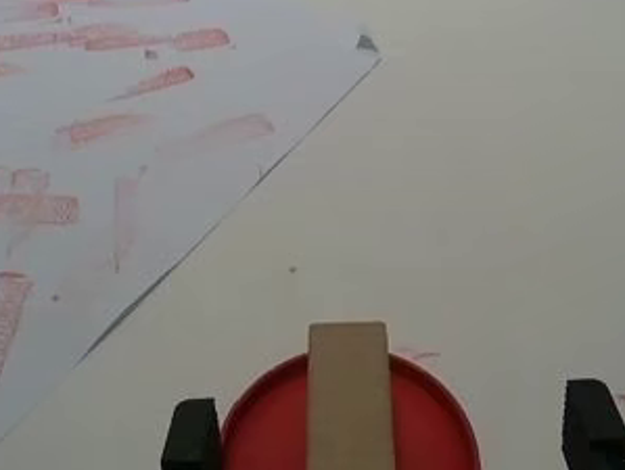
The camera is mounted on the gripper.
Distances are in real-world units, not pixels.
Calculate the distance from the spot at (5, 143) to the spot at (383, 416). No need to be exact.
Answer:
Looks like 18 centimeters.
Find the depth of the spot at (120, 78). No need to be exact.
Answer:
Estimated at 32 centimeters.
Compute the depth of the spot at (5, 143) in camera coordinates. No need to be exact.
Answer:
I'd estimate 30 centimeters.
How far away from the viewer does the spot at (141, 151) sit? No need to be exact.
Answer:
About 29 centimeters.
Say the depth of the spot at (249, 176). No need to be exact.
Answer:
It's roughly 29 centimeters from the lens.
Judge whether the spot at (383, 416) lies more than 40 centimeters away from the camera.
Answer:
No.
